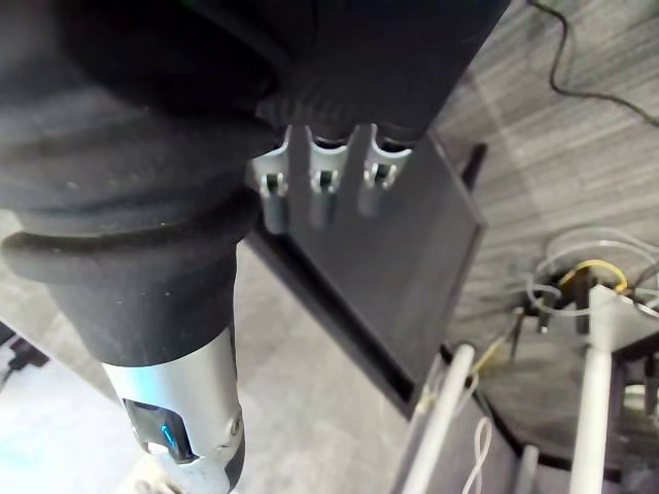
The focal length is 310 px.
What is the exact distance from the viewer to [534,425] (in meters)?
1.262

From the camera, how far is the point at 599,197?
2.073 feet

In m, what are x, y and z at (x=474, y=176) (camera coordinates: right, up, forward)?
(0.335, 0.178, 0.688)

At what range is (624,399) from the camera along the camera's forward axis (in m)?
0.875

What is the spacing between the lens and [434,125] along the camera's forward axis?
68.9 centimetres

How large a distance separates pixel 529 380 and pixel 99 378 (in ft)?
4.189

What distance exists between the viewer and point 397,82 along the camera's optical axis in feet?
0.245

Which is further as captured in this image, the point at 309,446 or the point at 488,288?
the point at 488,288

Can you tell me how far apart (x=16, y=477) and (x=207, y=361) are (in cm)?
73.2

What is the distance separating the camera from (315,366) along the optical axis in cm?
32.0

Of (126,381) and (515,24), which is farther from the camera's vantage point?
(515,24)

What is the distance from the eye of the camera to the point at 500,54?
558 mm

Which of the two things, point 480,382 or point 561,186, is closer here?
point 561,186

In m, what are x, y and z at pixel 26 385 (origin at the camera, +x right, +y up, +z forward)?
(-0.504, -0.219, 0.521)

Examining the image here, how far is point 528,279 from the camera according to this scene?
0.836 m

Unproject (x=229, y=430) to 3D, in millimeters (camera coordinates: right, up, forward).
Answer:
(-24, -44, 79)

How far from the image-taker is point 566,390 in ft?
3.377

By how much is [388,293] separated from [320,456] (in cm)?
19.9

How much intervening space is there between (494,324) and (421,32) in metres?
1.109

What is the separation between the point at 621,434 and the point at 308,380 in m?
1.354

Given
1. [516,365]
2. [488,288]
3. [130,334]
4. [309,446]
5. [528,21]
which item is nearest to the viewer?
[130,334]

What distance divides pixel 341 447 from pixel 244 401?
0.403 feet

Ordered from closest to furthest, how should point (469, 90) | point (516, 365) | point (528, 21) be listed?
point (528, 21)
point (469, 90)
point (516, 365)
